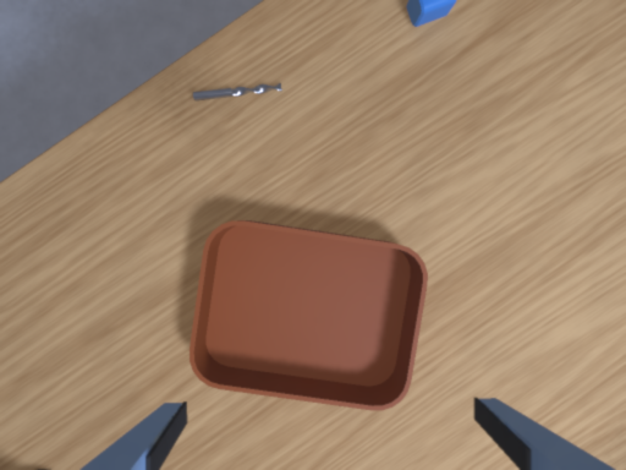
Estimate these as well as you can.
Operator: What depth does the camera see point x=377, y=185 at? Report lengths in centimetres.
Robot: Seen from the camera, point x=377, y=185 lies at a depth of 41.7 cm.
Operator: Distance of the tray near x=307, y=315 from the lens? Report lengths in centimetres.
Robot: From the viewpoint of this photo, the tray near x=307, y=315 is 41.9 cm away.
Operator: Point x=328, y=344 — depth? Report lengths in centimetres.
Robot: Point x=328, y=344 lies at roughly 42.1 cm from the camera.
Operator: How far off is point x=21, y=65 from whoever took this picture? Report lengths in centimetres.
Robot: Looking through the camera, point x=21, y=65 is about 116.3 cm away.
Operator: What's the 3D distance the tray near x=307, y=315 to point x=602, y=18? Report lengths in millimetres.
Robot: Between the tray near x=307, y=315 and point x=602, y=18, the distance is 447 mm.
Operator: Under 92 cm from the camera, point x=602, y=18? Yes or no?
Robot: yes
